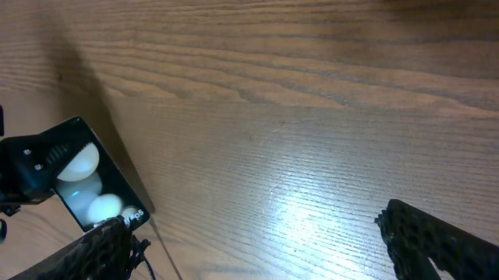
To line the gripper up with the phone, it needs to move 18.8 centimeters to the left.
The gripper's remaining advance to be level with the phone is 18.1 centimeters.
